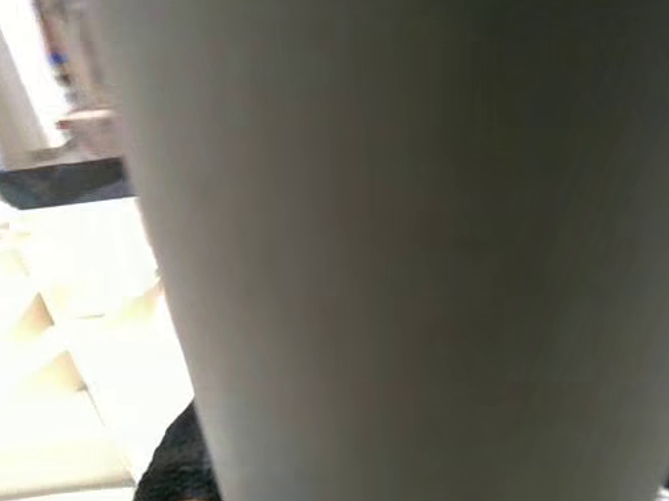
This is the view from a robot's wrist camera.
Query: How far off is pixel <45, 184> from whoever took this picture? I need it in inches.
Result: Looks like 26.4 inches.
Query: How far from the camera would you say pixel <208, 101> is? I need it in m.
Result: The depth is 0.041 meters.
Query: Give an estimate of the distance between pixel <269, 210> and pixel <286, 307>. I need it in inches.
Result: Best guess: 0.4 inches.
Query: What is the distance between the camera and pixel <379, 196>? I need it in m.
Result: That's 0.041 meters.
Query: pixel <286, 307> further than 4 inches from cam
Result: no
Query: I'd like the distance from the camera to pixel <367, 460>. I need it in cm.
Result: Pixel <367, 460> sits about 5.3 centimeters away.
